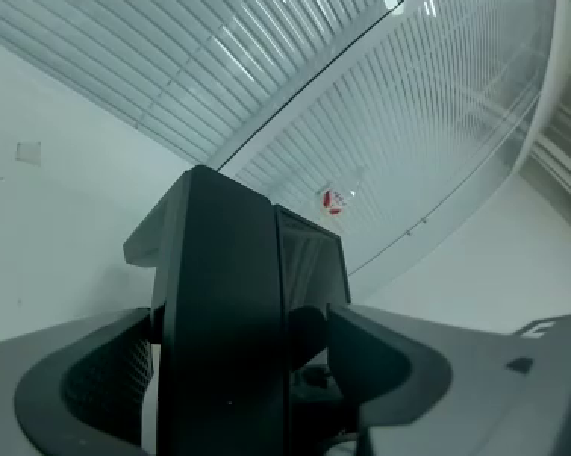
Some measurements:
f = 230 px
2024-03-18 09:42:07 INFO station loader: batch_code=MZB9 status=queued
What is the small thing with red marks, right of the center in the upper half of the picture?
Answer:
A small red and white sticker or label
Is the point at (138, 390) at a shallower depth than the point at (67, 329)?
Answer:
no
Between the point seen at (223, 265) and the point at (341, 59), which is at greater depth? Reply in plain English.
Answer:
Given the point seen at (223, 265) and the point at (341, 59), the farther one from the lens is the point at (341, 59).
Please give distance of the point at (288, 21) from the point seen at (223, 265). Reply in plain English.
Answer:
The Euclidean distance from the point at (288, 21) to the point seen at (223, 265) measures 36.6 centimetres.
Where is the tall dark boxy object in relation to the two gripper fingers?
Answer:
It is between the two gripper fingers.
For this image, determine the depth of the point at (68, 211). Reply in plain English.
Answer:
The camera sees the point at (68, 211) at a depth of 13.5 centimetres.
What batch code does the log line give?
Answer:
The batch code is MZB9.
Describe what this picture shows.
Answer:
A gripper's two fingers reach in from the bottom around a tall dark boxy object, with a pale wall on the left and ribbed, see-through-looking panels above.
